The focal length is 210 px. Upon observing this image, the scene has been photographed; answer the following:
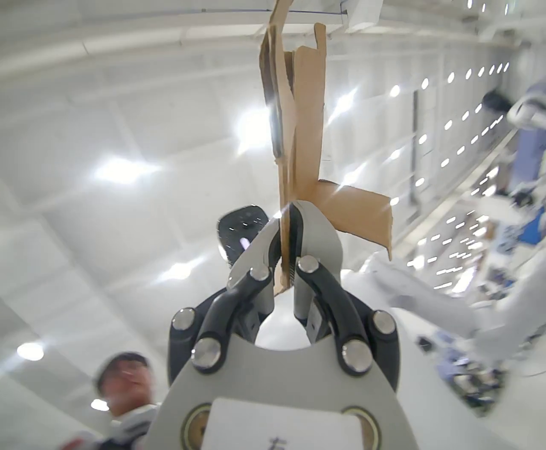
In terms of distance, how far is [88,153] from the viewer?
2.804m

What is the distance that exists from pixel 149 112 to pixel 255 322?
150.61 inches

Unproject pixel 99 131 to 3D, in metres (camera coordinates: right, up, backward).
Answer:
(-2.643, 1.226, -2.769)

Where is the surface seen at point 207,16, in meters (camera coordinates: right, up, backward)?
(-1.003, 2.723, -2.607)

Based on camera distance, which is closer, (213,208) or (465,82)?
(213,208)

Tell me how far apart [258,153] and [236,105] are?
0.899m

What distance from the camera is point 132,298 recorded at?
3.562 metres

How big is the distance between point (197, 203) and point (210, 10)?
2.853m

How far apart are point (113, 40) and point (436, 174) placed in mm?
7532

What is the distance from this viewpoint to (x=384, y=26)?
3711mm

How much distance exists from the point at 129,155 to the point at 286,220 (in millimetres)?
3822

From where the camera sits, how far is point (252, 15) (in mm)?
2859

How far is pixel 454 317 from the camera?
455 mm

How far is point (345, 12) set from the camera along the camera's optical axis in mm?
3434

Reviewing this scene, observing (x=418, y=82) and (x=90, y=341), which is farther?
(x=418, y=82)

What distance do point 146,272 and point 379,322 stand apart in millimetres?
4369

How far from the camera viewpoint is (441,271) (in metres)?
5.278

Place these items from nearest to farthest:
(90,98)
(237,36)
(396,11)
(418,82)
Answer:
1. (90,98)
2. (237,36)
3. (396,11)
4. (418,82)

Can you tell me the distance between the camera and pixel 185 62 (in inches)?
116.56

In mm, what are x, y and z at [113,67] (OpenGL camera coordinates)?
(-2330, 2068, -2599)

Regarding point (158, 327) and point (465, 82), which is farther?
point (465, 82)

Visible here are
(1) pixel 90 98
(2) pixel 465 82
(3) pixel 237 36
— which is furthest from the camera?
(2) pixel 465 82

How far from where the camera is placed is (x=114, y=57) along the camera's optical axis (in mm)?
2509
